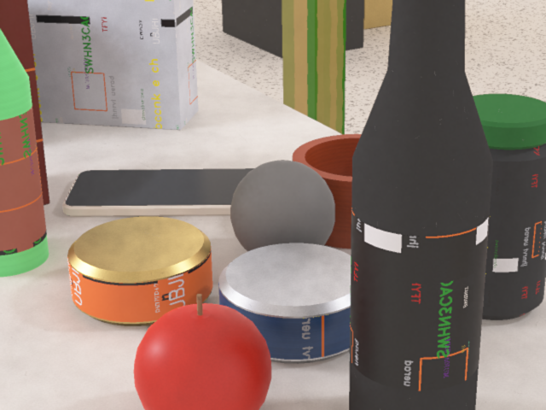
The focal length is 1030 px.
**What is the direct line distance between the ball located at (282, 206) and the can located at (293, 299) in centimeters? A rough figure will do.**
9

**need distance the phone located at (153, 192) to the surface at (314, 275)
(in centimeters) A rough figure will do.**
22

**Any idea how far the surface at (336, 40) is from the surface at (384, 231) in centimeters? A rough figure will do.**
172

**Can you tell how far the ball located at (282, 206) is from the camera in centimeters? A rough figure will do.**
62

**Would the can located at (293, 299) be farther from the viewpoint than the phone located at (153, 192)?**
No

